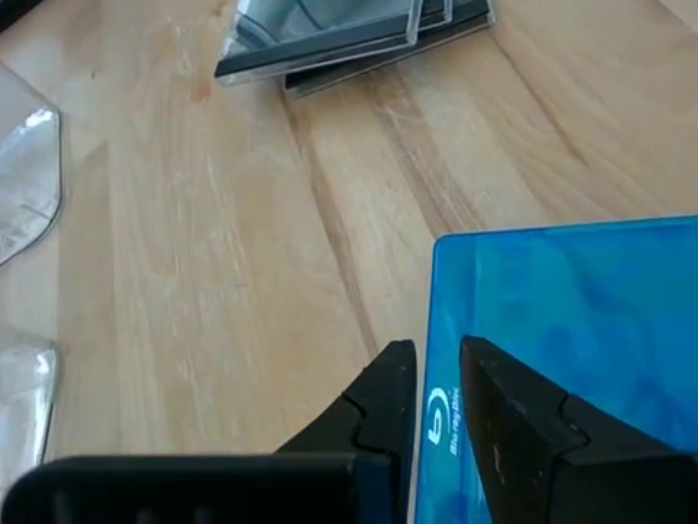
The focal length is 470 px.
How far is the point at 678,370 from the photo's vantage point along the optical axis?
0.427 feet

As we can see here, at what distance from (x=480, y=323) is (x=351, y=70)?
0.572 feet

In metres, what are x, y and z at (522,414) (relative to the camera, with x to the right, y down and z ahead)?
(0.025, 0.022, 0.066)

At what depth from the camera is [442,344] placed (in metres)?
0.170

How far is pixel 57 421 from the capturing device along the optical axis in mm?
270

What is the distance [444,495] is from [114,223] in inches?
10.57

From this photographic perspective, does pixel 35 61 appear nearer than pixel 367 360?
No

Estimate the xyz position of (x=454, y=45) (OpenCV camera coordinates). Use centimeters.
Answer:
(5.6, -11.5, 24.8)

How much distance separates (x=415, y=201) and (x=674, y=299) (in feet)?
0.378

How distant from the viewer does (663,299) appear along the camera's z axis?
13.8 centimetres

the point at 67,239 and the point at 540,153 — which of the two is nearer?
the point at 540,153

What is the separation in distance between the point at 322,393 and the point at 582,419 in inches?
5.93

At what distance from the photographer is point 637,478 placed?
40mm

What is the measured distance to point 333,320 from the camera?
21.5 centimetres

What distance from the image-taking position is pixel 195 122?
324 mm

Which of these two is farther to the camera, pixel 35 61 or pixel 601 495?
pixel 35 61

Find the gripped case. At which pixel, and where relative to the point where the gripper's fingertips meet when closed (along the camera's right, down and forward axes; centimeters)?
[646, 363], offset (7.1, 1.0, 2.7)

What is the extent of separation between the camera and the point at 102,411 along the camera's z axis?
258 mm
